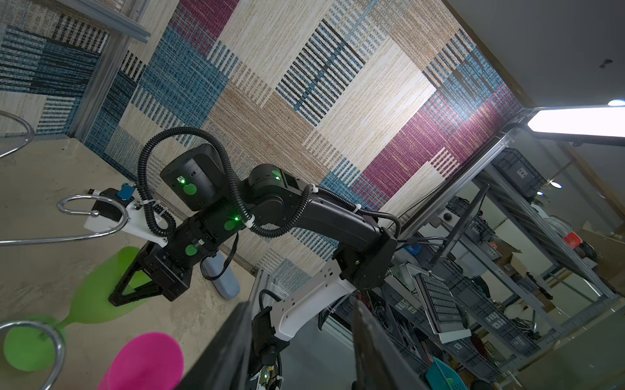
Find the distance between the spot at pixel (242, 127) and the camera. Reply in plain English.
27.0in.
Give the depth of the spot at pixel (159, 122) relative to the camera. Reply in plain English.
27.4in or so.
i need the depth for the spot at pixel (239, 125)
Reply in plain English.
Approximately 26.9in.
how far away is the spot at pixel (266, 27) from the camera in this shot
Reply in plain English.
About 23.8in from the camera.
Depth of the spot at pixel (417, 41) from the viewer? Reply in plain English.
23.4in, roughly.
